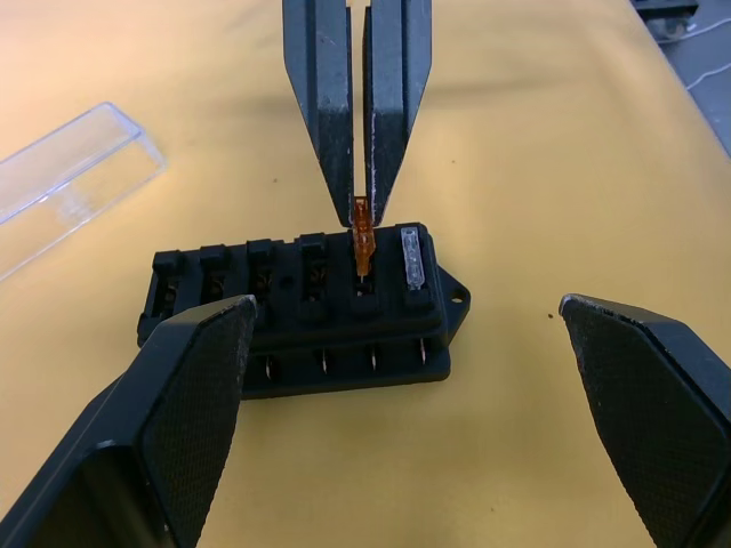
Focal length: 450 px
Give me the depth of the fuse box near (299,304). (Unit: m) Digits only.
0.124

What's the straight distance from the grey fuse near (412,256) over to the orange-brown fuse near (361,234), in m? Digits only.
0.020

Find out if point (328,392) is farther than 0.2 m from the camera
No.

